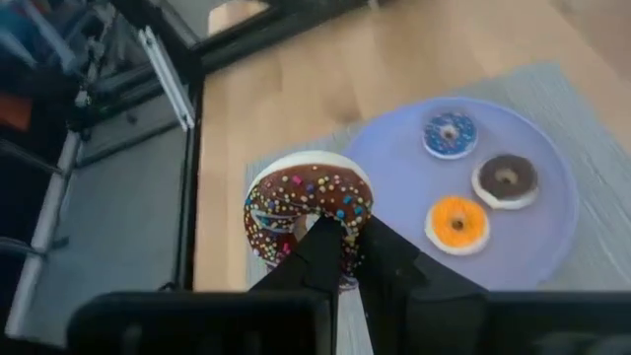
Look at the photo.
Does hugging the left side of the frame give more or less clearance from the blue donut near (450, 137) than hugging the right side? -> More
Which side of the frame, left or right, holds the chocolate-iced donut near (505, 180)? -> Right
